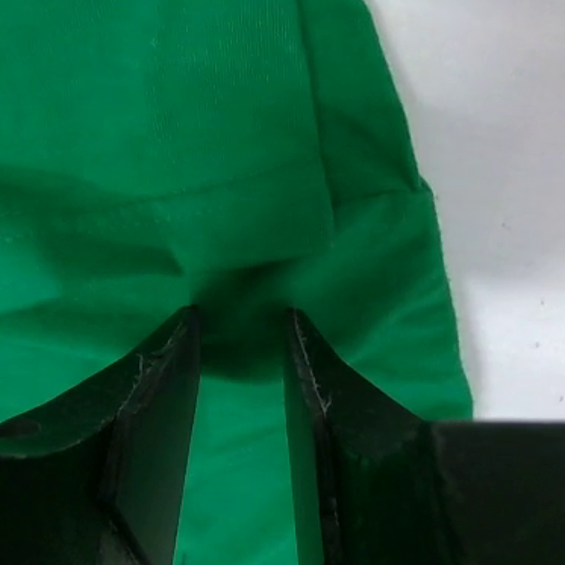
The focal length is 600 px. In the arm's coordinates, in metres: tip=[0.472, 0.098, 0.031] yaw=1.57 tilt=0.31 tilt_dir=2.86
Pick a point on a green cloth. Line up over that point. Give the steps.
Green cloth: at (70, 114)
Where the gripper would land: (239, 297)
Gap right in the picture ≈ -0.035 m
Gap up in the picture ≈ 0.052 m
Picture right, in the arm's axes = (cos(yaw), sin(yaw)) = (cos(1.57), sin(1.57)) = (0.001, 1.000)
Picture up, in the arm's axes = (-sin(yaw), cos(yaw)) = (-1.000, 0.001)
Move = gap right × picture right + gap up × picture up = -0.035 × (0.001, 1.000) + 0.052 × (-1.000, 0.001) = (-0.052, -0.035) m
New position = tip + move = (0.472, 0.098) + (-0.052, -0.035) = (0.420, 0.063) m
Length of the move = √((-0.052)² + (-0.035)²) = 0.063 m
Lined up before moving (within 0.02 m)? 0.063 ≥ 0.02, so no
